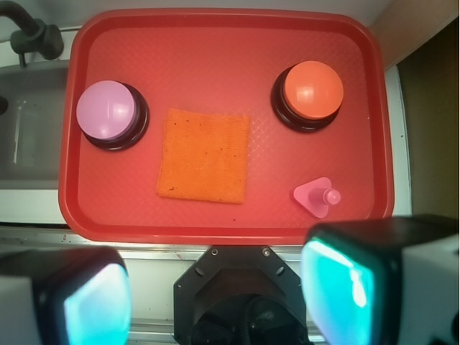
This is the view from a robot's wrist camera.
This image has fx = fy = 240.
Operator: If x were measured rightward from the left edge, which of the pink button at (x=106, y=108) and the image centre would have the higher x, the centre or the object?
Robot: The centre
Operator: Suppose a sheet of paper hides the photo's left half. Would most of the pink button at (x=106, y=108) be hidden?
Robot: Yes
